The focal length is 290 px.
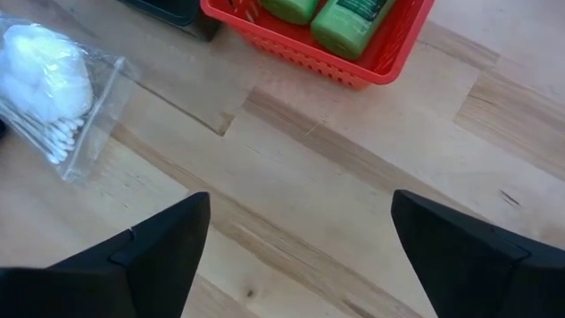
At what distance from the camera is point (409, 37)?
0.469ft

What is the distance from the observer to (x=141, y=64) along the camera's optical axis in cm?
22.1

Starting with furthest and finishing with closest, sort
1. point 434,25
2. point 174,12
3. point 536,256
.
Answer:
point 434,25 → point 174,12 → point 536,256

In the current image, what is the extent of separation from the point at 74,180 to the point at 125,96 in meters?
0.074

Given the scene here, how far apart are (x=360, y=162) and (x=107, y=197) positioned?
0.182m

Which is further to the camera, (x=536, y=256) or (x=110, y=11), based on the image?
(x=110, y=11)

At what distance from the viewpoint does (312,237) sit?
0.633ft

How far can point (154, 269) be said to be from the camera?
6.8cm

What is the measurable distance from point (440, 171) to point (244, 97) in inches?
5.57

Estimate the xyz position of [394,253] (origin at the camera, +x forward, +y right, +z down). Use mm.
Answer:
(187, 72, 60)

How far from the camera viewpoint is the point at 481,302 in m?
0.069

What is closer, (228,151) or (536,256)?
(536,256)

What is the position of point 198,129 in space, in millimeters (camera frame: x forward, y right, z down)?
(210, -61, -22)

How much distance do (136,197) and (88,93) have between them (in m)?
0.082

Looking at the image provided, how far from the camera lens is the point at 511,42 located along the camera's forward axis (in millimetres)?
194

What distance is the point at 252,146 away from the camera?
0.204 m

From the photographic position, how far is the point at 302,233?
0.194m
